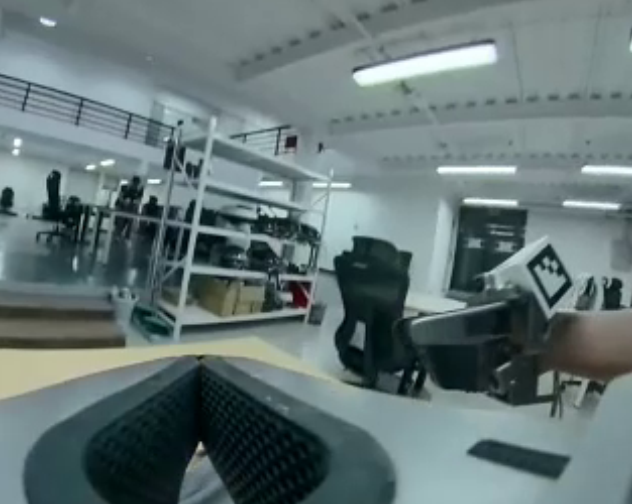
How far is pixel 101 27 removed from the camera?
1.76 meters

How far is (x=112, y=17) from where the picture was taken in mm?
1784

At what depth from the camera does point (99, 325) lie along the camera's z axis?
1.94 metres

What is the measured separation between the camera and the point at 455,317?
0.991 ft

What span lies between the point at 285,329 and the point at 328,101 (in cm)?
288.6

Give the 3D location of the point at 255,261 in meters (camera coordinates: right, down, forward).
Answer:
(-0.617, 0.101, 3.188)

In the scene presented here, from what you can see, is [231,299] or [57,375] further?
[231,299]

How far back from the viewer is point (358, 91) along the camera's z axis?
3.49 m

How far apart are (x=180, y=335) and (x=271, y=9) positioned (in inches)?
115.24

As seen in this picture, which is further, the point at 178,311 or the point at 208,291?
the point at 208,291

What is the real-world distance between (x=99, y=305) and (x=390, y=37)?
10.874 ft

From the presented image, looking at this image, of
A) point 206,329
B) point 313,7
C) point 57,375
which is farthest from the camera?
point 206,329

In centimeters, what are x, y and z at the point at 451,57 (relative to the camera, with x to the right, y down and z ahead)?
(108.9, -134.9, 207.2)

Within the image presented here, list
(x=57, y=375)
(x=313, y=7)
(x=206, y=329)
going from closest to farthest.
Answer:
(x=57, y=375) → (x=313, y=7) → (x=206, y=329)

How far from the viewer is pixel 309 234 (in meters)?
3.76

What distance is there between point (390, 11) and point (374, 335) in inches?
90.90

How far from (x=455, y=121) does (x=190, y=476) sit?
4.27 meters

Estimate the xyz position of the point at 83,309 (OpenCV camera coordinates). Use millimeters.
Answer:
(-1742, 519, 1903)

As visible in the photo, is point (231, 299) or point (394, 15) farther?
point (231, 299)

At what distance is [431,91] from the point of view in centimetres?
333.5

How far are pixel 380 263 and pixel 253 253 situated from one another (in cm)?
187.2

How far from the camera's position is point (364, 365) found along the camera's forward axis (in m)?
1.87

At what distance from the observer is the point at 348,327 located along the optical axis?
6.544 ft
